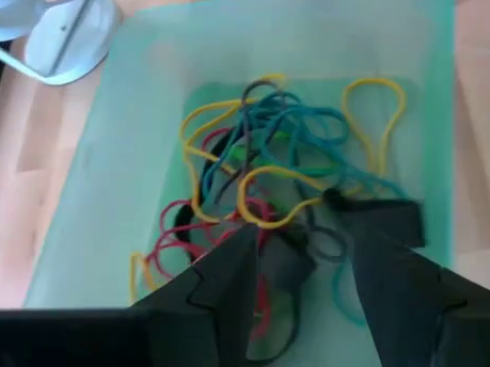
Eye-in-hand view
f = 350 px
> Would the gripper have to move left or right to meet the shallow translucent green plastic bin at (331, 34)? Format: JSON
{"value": "right"}
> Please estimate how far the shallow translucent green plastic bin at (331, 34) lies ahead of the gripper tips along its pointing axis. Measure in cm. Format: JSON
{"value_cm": 15.1}
